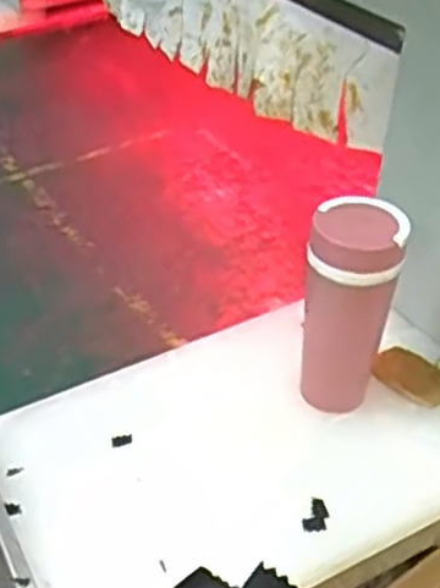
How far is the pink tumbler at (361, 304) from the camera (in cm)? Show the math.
Edges: (367, 196), (319, 409)
Physical span ≈ 16.6 cm
Apparent span = sqrt((367 - 319)^2 + (409 - 196)^2) = 218 px
Focal length ≈ 850 px
Distance = focal length * physical span / apparent span = 850 * 16.6 / 218 = 64.7 cm
